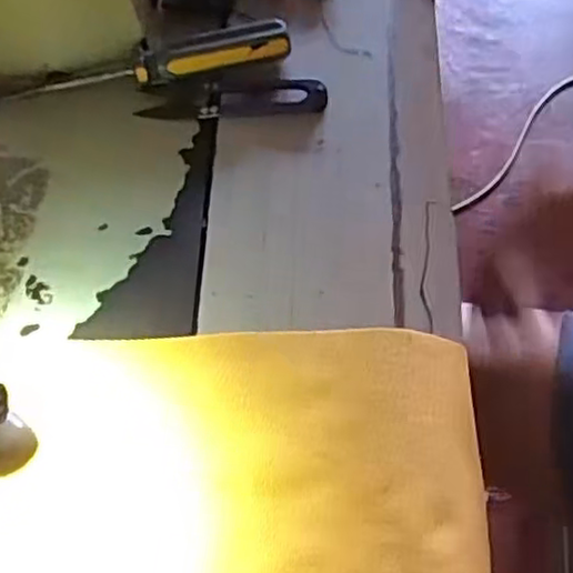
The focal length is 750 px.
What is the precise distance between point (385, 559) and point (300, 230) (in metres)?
0.160

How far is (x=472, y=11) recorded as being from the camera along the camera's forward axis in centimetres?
152.8

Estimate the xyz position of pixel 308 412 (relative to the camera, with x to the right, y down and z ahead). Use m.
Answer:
(0.010, 0.054, 0.324)

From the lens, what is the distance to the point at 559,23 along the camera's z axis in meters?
1.495

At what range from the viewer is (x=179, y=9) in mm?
451

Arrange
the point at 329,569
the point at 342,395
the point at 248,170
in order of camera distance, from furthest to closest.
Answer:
the point at 248,170, the point at 342,395, the point at 329,569

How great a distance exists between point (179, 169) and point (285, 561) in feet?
0.665

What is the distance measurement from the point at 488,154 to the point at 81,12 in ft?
3.395

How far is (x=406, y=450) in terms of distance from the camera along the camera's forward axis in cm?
31.7

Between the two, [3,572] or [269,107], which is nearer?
[3,572]

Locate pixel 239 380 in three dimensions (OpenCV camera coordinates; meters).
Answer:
(-0.020, 0.041, 0.334)

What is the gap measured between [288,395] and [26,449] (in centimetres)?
12.6

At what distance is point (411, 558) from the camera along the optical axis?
298 millimetres

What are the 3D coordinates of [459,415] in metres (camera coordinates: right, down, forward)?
(0.077, 0.057, 0.331)

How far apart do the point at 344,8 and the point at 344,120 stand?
0.088 meters

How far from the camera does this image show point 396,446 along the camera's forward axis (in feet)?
1.040

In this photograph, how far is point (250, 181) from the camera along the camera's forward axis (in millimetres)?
390

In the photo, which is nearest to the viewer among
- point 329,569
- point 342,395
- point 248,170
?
point 329,569

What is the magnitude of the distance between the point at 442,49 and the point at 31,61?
1198 millimetres

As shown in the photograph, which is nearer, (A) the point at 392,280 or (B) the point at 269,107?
(A) the point at 392,280

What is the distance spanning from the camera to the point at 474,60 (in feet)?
4.772

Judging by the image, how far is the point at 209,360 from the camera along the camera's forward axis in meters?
0.339

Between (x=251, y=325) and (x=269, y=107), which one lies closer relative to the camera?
(x=251, y=325)
